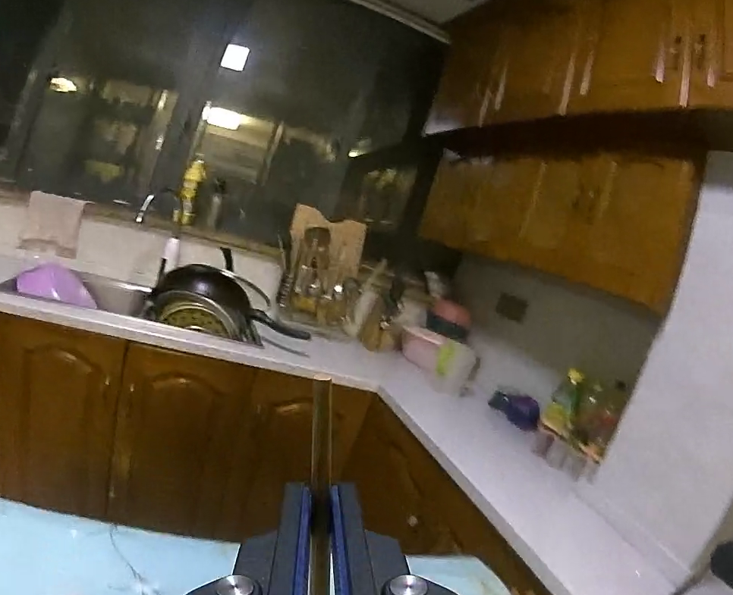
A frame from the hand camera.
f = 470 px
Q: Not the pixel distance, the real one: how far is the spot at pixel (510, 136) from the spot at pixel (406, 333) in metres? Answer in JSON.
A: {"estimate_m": 0.85}
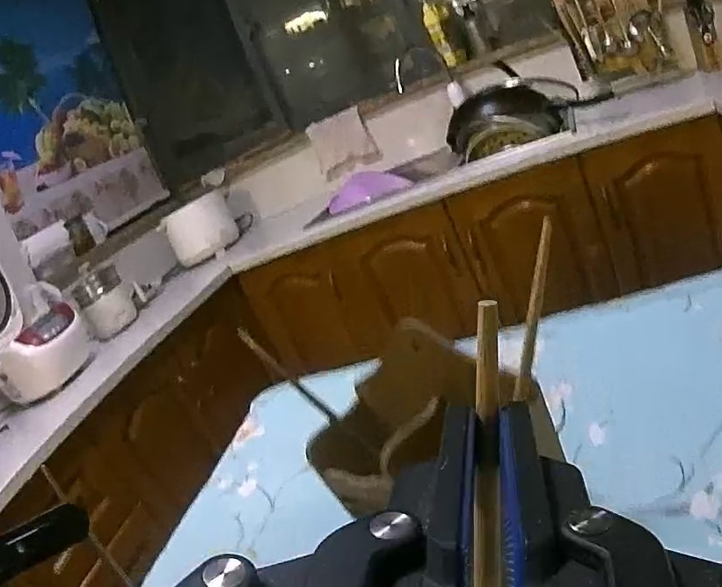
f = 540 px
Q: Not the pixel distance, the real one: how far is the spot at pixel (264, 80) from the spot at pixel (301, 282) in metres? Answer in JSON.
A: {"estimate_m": 1.04}
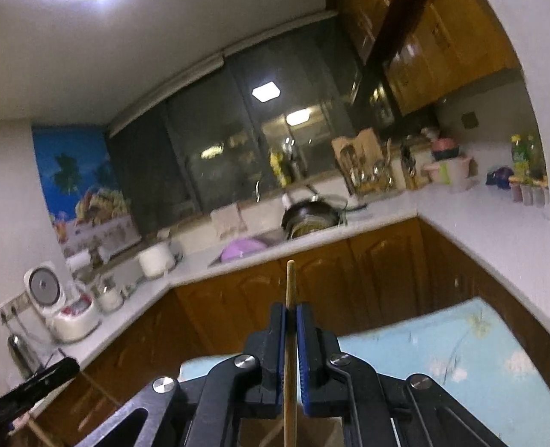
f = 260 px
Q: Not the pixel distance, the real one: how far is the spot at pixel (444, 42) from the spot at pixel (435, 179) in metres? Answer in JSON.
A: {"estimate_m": 0.87}
